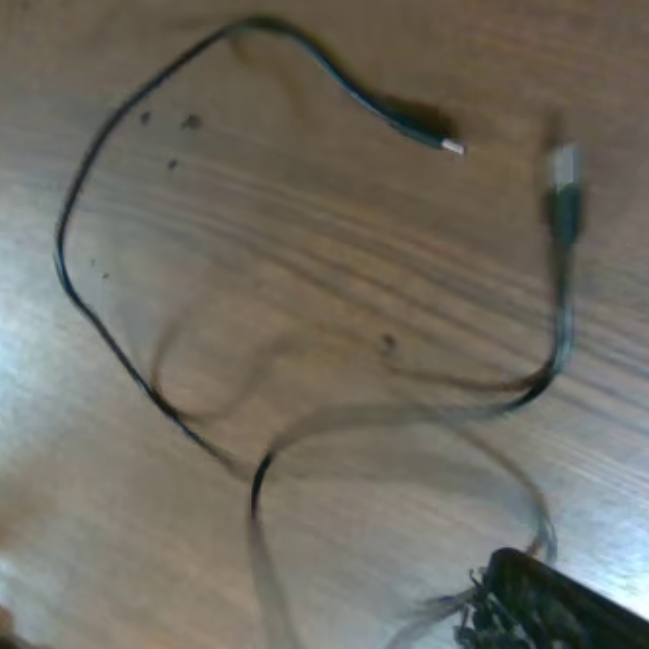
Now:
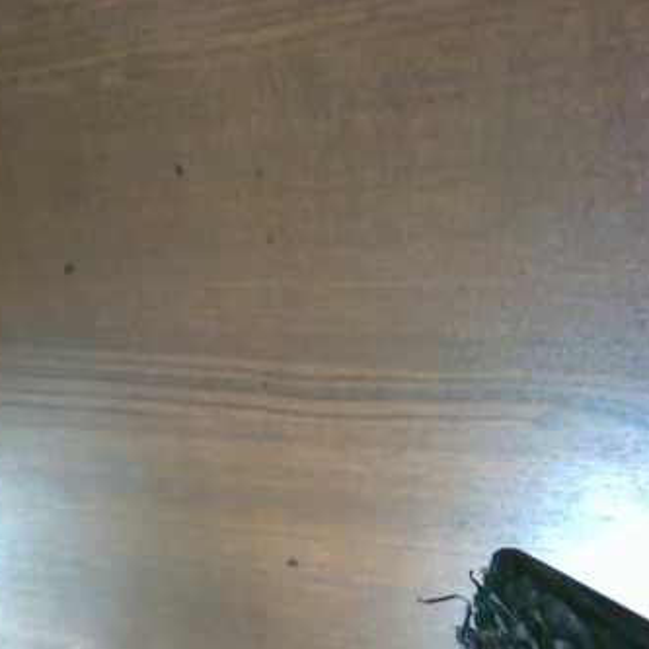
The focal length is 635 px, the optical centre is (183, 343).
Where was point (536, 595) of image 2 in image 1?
on the gripper
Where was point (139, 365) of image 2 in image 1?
out of view
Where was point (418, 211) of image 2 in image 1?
out of view
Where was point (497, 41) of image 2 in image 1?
out of view
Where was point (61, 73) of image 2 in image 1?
out of view
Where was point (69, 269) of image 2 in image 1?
out of view
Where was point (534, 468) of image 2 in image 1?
out of view
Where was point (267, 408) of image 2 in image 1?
out of view
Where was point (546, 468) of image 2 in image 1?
out of view
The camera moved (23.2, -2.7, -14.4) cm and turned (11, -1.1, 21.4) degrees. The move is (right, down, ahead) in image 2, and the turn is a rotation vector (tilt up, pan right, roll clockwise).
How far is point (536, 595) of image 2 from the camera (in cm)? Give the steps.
In image 1: it moves with the camera, so can't triangulate
Depth ≈ 8.1 cm
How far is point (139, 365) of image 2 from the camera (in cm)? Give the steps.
In image 1: out of view, so can't triangulate
Depth ≈ 34.1 cm
